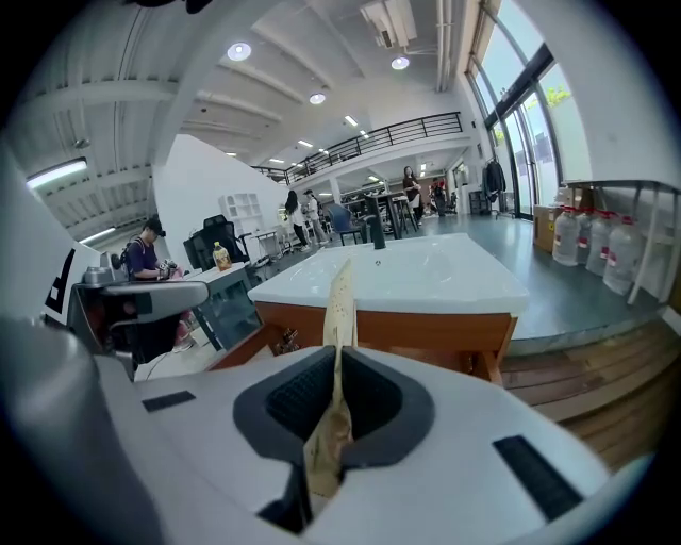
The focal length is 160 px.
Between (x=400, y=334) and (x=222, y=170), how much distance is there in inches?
191.46

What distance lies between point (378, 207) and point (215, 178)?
434.9cm

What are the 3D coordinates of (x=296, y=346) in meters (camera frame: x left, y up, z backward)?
(0.162, -0.272, -0.520)

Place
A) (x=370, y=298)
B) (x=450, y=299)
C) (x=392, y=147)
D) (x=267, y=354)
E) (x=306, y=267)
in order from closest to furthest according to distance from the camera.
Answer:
1. (x=450, y=299)
2. (x=370, y=298)
3. (x=267, y=354)
4. (x=306, y=267)
5. (x=392, y=147)

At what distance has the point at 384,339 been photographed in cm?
26.2

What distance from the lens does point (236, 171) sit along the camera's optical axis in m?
3.413

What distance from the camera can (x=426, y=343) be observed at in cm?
22.8

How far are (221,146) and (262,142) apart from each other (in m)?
2.012

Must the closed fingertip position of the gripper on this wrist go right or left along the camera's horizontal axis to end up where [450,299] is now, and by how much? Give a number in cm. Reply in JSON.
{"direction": "right", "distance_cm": 15.4}

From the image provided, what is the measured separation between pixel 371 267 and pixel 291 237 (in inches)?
180.96

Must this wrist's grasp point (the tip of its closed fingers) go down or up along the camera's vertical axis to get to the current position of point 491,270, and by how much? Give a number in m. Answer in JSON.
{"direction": "up", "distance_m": 0.050}

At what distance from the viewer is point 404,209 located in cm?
319.7

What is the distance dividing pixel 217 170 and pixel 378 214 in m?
4.503

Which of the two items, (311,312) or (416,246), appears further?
(416,246)

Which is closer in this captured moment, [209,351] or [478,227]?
[209,351]

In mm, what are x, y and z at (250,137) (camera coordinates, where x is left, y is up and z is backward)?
(4453, 6381, -5837)

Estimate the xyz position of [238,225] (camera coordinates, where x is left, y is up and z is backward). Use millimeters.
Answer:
(2524, 1074, -3445)

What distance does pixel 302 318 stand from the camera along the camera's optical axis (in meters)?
0.341

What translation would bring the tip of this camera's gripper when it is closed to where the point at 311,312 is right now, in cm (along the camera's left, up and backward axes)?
(5.7, -3.6, -21.2)

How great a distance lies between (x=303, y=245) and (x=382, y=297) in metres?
4.162

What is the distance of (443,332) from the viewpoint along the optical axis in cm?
20.9

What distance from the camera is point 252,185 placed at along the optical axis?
152.03 inches

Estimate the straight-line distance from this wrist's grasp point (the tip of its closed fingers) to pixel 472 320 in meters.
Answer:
0.206

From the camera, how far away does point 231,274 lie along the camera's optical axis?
3.166 ft

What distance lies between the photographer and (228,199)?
10.390 ft

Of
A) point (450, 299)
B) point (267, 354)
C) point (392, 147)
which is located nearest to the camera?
point (450, 299)

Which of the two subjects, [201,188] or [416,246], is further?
[201,188]
